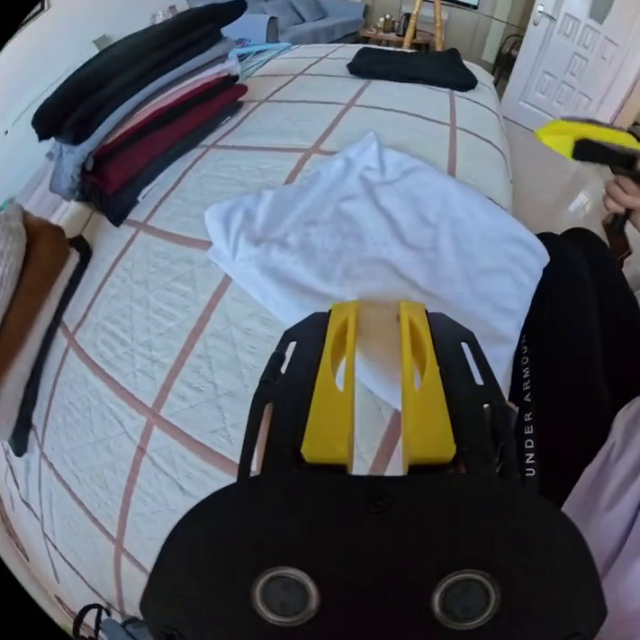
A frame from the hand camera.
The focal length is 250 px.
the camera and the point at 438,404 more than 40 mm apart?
yep
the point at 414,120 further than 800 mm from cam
nope
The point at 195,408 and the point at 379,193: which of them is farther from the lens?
The point at 379,193, I'd say.
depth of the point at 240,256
I'd estimate 213 mm.
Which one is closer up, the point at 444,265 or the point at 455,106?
The point at 444,265 is closer to the camera.
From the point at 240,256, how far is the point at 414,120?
Around 408 mm, point to point.
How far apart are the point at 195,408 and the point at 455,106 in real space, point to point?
Just about 689 mm.
